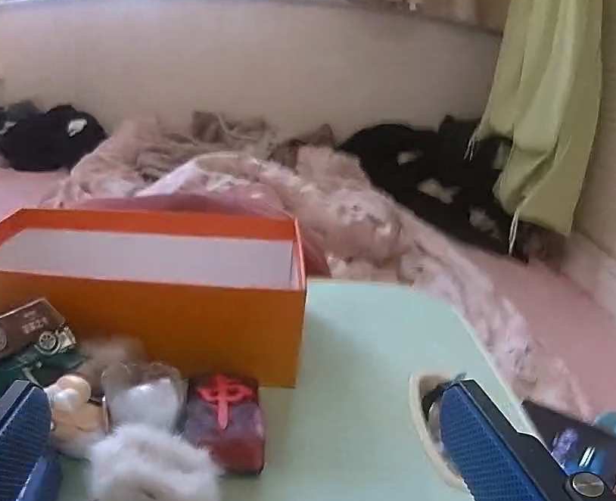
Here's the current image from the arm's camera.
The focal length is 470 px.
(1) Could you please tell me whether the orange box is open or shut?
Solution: It is open.
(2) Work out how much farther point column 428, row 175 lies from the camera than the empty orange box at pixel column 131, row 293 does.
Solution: 45.2 inches
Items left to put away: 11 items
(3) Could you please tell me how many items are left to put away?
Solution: There are 11 items left to put away.
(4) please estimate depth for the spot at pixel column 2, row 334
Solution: 7.5 inches
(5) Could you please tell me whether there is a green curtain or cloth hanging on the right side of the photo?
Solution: Yes, there is.
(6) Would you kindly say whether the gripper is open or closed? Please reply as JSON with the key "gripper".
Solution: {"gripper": "open"}
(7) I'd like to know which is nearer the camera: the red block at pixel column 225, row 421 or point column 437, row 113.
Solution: the red block at pixel column 225, row 421
